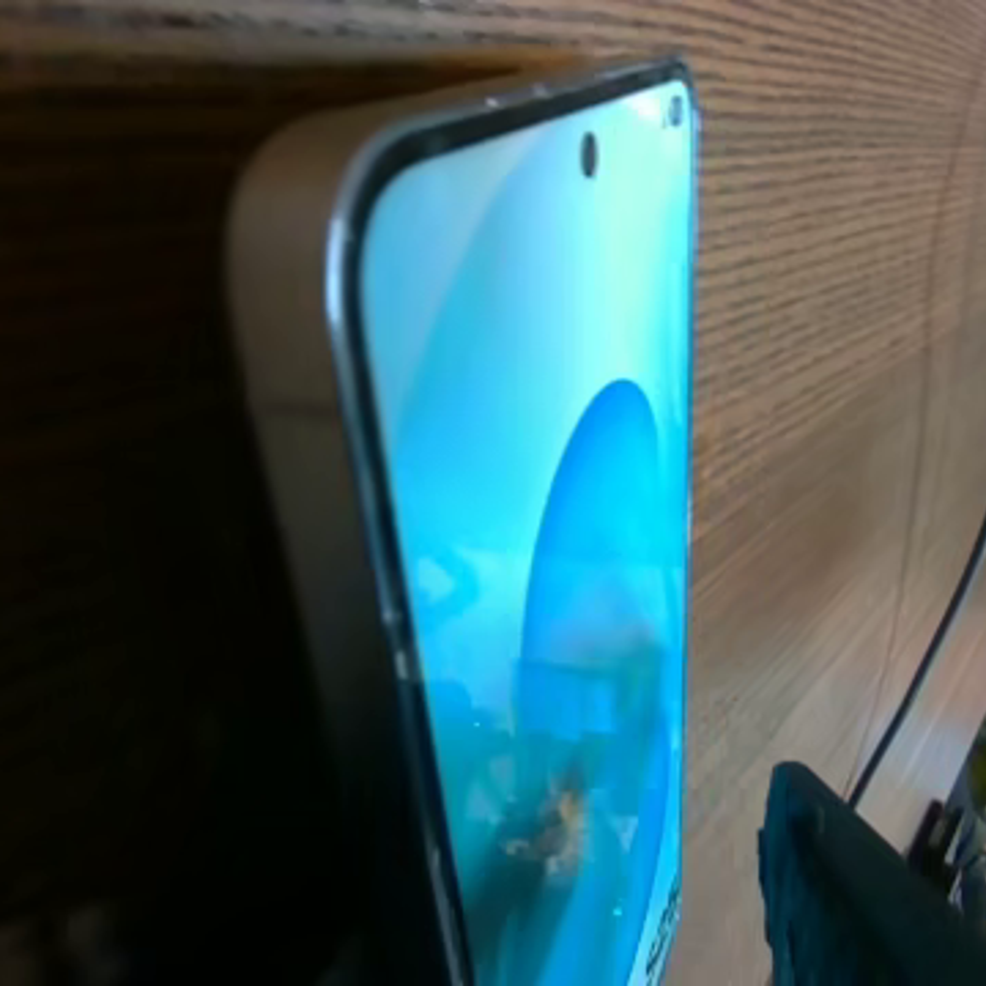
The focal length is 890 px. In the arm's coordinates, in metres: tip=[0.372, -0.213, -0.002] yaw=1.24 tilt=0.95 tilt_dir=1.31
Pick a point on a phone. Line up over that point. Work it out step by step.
Phone: at (464, 220)
Where the gripper would land: (464, 744)
Gap right in the picture ≈ -0.016 m
Gap up in the picture ≈ 0.061 m
Picture right, in the arm's axes = (cos(yaw), sin(yaw)) = (cos(1.24), sin(1.24)) = (0.325, 0.946)
Picture up, in the arm's axes = (-sin(yaw), cos(yaw)) = (-0.946, 0.325)
Move = gap right · picture right + gap up · picture up = -0.016 · (0.325, 0.946) + 0.061 · (-0.946, 0.325) = (-0.063, 0.005) m
New position = tip + move = (0.372, -0.213) + (-0.063, 0.005) = (0.309, -0.208) m
Length of the move = √((-0.063)² + 0.005²) = 0.063 m
Lined up to begin with (within 0.02 m)? 0.063 ≥ 0.02, so no
